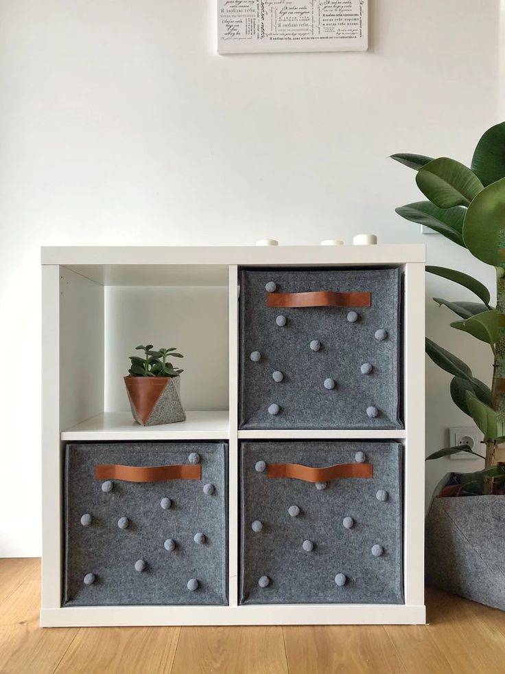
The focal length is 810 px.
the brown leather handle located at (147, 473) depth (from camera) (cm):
157.9
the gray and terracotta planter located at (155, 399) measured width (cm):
11.3
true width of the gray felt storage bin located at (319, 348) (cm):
34.2
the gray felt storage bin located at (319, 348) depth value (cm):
160.2
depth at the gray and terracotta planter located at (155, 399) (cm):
167.4
